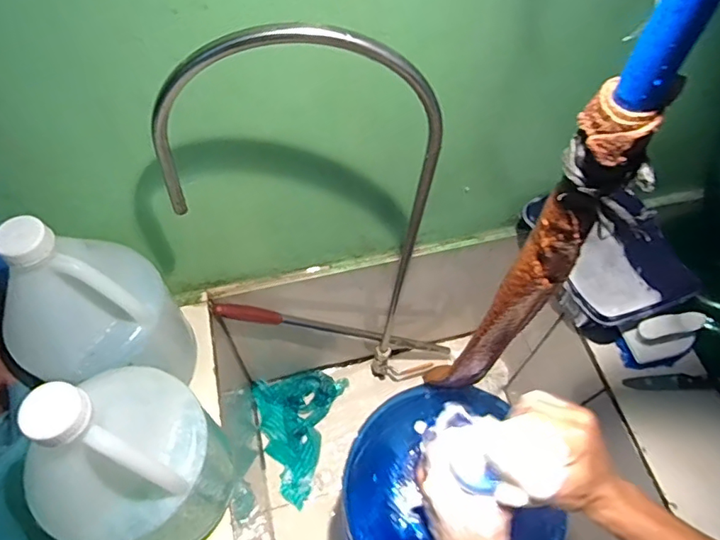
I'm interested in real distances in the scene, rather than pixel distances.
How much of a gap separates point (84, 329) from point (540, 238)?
0.41 metres

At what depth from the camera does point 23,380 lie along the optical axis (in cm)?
51.8

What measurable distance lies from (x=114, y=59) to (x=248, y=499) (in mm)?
777

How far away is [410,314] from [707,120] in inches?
23.10

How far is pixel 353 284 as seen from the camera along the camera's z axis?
95.4cm

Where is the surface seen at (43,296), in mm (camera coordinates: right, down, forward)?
(-275, 23, 453)

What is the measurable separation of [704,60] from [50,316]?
35.60 inches

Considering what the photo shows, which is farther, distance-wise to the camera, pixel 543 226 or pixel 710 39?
pixel 710 39

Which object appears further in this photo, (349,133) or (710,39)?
(710,39)

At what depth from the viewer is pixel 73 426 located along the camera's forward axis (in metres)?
0.35

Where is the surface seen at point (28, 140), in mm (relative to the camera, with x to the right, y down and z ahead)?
(-295, -115, 466)

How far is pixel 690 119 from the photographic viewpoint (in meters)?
0.81

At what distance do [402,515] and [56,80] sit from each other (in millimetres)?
533

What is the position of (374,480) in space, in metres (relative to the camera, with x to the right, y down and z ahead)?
(0.016, 0.238, 0.587)

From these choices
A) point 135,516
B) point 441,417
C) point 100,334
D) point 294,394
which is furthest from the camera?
point 294,394

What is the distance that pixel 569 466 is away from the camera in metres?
0.44

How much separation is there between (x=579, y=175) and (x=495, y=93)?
0.32 meters

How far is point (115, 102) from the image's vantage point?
0.46 meters

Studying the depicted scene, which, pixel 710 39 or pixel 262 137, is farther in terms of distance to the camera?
pixel 710 39

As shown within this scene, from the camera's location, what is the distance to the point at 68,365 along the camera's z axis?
0.48m

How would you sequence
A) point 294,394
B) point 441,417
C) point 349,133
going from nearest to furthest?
point 349,133, point 441,417, point 294,394

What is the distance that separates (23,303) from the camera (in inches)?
17.88

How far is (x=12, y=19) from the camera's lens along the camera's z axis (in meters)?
0.38
